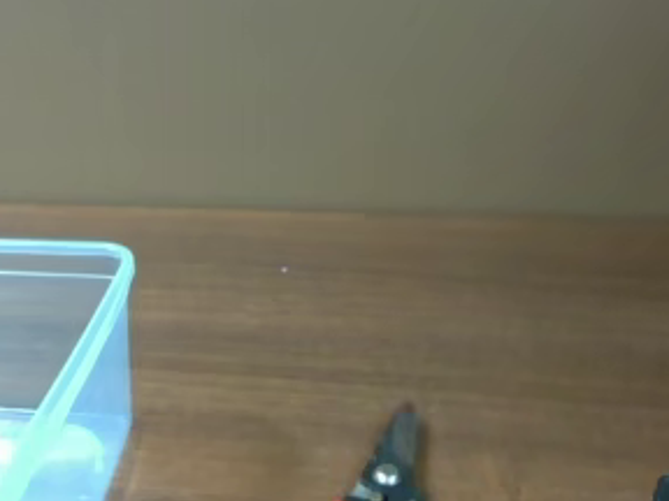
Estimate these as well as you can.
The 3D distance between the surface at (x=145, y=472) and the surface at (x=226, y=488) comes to 0.041 metres.
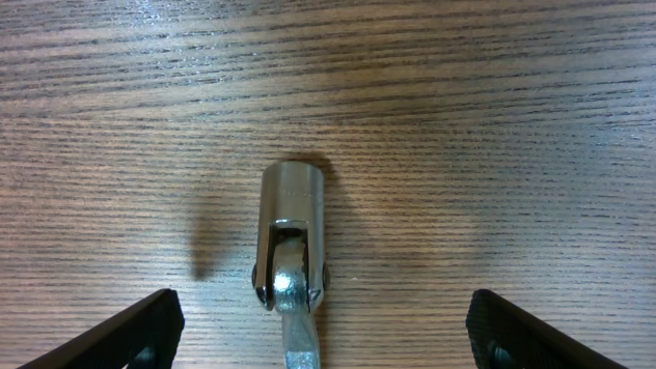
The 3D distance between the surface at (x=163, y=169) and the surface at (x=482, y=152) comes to 0.091 metres.
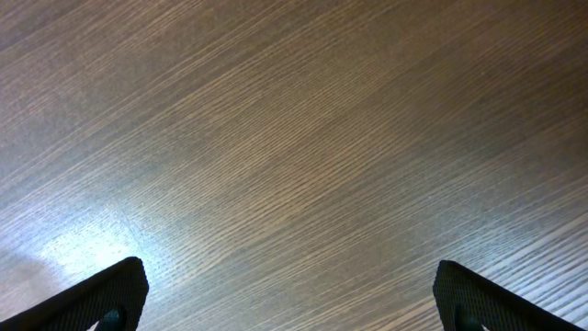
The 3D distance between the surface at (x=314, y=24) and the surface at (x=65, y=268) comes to 0.318 metres.
